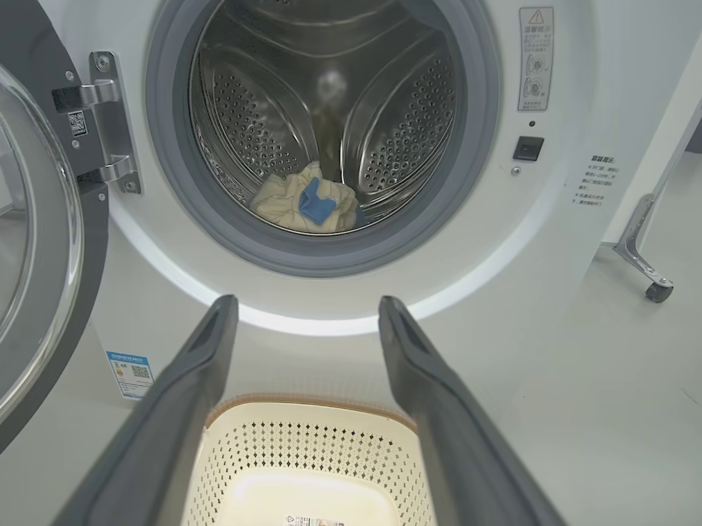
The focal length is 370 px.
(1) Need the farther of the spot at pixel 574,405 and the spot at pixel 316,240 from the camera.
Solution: The spot at pixel 574,405
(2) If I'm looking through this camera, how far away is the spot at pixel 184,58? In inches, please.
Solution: 12.4 in
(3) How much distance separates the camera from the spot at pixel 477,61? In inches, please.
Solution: 12.2 in
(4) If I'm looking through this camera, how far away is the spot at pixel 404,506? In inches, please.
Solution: 19.2 in
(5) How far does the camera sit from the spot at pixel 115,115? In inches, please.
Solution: 12.9 in
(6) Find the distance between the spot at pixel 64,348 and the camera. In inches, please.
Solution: 12.4 in
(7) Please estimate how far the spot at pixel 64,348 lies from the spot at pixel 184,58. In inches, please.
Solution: 11.7 in
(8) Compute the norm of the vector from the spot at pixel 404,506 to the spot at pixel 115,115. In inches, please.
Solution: 22.6 in
